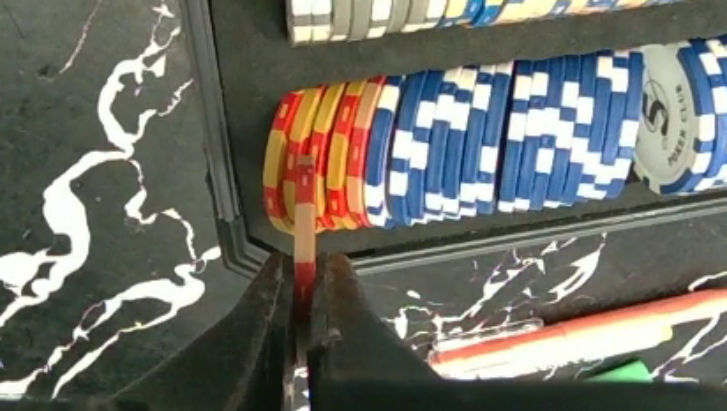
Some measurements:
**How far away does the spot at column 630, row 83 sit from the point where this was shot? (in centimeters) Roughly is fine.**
16 cm

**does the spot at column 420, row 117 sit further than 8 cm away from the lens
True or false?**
true

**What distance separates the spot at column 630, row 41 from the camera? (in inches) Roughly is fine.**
7 in

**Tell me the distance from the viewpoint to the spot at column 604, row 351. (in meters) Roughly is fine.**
0.32 m

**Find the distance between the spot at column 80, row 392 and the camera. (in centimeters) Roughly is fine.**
28 cm

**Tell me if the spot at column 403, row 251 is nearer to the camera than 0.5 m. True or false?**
true

